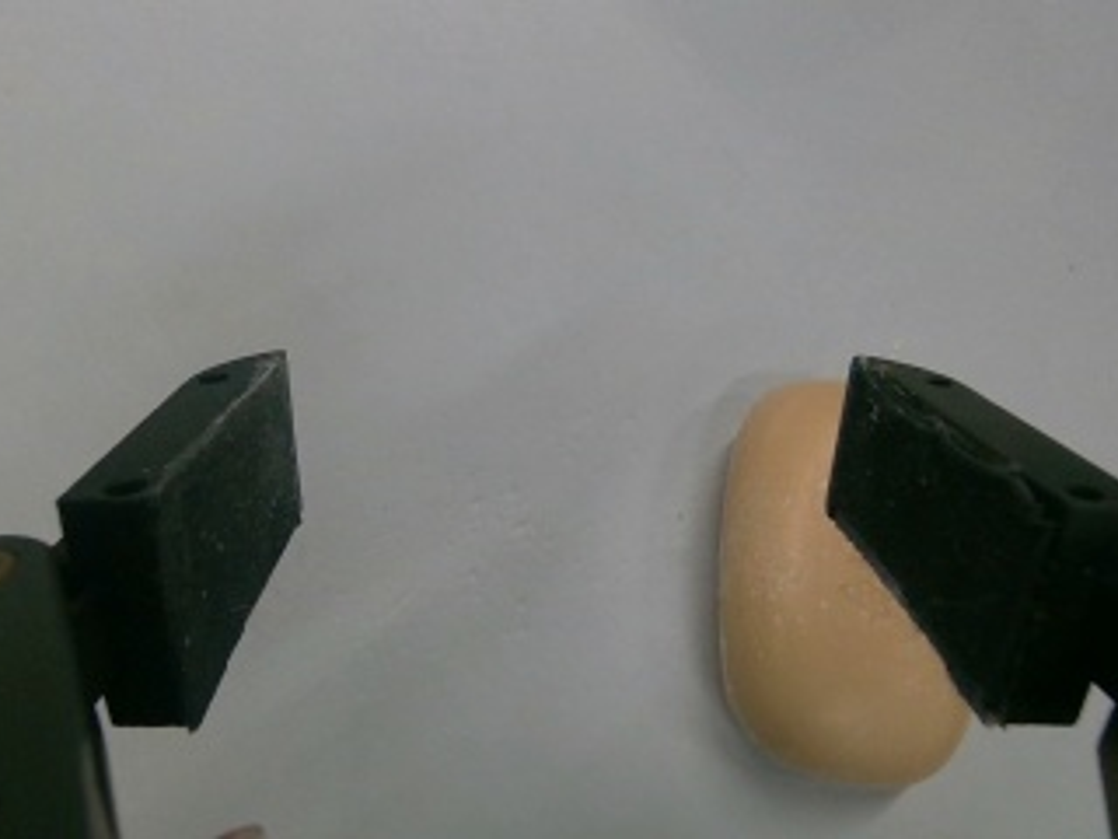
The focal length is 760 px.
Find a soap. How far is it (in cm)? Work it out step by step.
Position in the image: (843, 697)
Edges: (741, 427), (876, 783)
Apparent size = √((876 − 741)² + (783 − 427)²) = 381 px
Real size ≈ 8.2 cm
Depth = focal length × real size ÷ apparent size = 760 × 8.2 ÷ 381 = 16.4 cm
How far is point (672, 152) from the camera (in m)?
0.236
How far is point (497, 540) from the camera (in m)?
0.186
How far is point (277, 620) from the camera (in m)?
0.174
